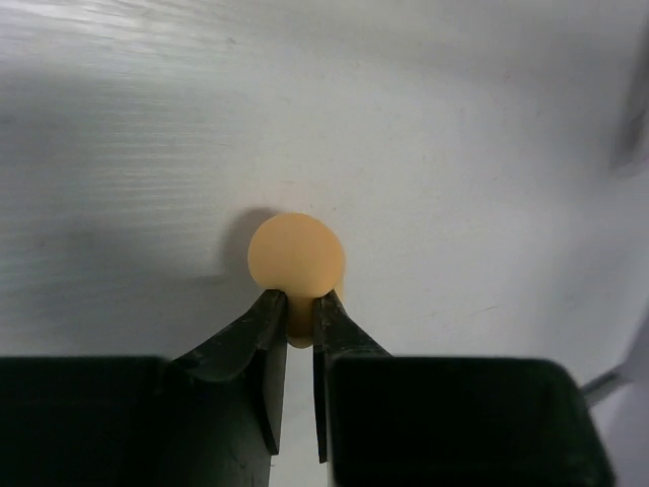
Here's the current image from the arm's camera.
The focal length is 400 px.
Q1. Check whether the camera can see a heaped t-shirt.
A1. No.

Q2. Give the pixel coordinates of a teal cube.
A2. The camera can't see the teal cube from here.

